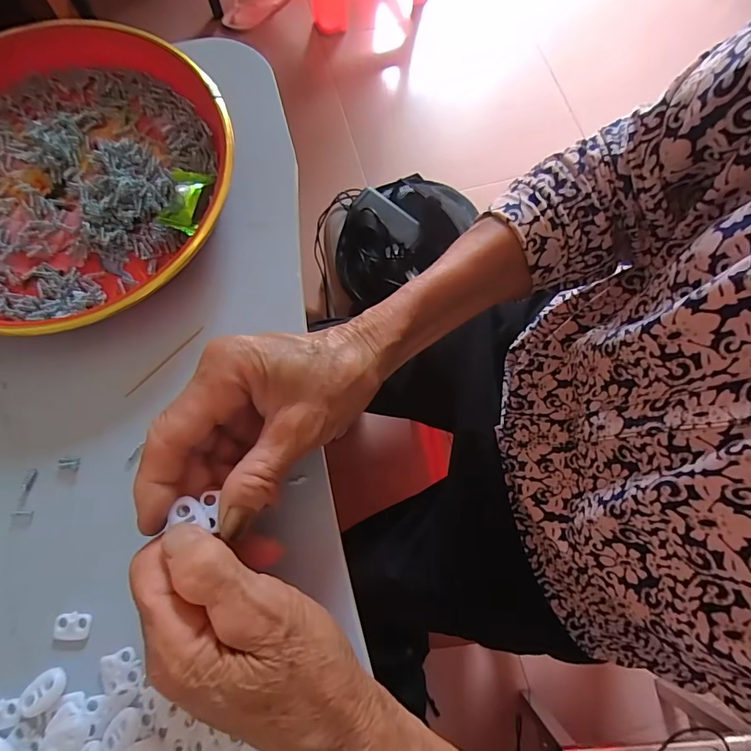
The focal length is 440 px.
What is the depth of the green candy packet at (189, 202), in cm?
28.1
